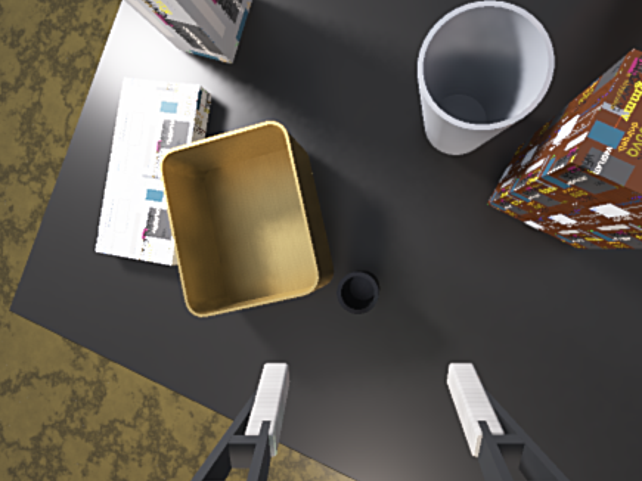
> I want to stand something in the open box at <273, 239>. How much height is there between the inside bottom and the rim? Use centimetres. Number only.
6
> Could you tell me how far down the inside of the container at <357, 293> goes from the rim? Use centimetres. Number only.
4
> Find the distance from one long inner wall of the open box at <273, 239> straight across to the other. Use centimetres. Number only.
10
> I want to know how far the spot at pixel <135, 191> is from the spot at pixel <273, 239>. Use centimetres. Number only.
13
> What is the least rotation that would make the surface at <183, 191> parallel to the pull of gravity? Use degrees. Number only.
0
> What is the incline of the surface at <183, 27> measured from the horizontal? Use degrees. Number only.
90
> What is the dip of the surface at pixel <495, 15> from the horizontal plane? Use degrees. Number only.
83
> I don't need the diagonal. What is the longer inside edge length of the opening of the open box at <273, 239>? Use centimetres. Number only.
12
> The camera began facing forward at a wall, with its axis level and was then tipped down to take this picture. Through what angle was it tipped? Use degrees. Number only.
78
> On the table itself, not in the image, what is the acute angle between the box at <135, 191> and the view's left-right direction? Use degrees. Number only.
81
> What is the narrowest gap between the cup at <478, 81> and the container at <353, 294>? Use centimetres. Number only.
11
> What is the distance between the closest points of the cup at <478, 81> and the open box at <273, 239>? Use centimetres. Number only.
9
